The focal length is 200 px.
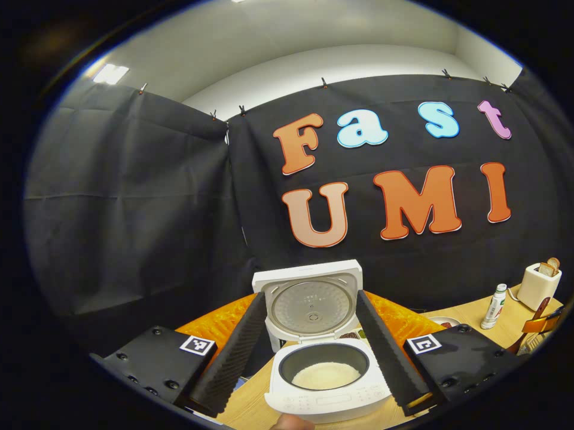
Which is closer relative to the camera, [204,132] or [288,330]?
[288,330]

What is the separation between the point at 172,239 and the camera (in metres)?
0.647

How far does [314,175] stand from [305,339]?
74.5 cm

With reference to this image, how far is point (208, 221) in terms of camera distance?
0.862m

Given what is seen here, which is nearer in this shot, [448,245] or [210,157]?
[448,245]

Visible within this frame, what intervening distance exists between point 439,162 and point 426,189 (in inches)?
5.91

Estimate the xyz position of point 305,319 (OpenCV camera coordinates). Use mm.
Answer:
(37, 286, 396)

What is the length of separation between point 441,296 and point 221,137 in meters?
1.574

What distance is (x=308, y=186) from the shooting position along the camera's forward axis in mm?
877

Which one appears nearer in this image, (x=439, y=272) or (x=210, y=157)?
(x=439, y=272)

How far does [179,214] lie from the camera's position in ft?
2.320

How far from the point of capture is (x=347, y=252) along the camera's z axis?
2.587 feet

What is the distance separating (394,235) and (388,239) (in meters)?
0.032

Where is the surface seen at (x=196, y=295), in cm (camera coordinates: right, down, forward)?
(-39.5, 38.5, 68.0)

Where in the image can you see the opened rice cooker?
(325, 382)

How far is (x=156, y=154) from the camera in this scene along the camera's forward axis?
2.117 ft

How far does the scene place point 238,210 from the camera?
110.2cm

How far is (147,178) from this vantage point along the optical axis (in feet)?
1.950
